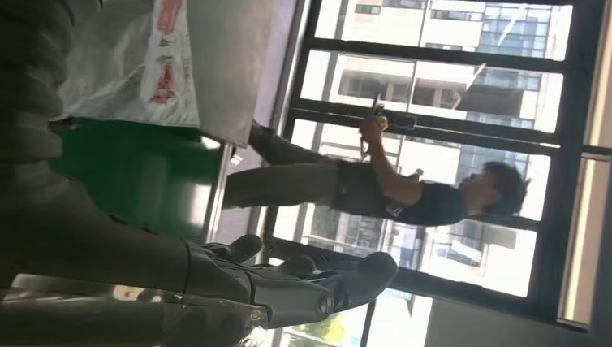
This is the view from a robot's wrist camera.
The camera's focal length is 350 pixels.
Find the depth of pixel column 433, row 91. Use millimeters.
About 2474 millimeters

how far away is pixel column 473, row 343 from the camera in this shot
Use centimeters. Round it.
About 202 centimeters

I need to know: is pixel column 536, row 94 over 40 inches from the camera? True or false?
True

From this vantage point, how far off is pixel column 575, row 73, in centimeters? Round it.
About 221 centimeters

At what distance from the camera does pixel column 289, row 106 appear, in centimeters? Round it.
About 271 centimeters

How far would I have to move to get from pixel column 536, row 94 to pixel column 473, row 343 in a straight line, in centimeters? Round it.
About 160 centimeters

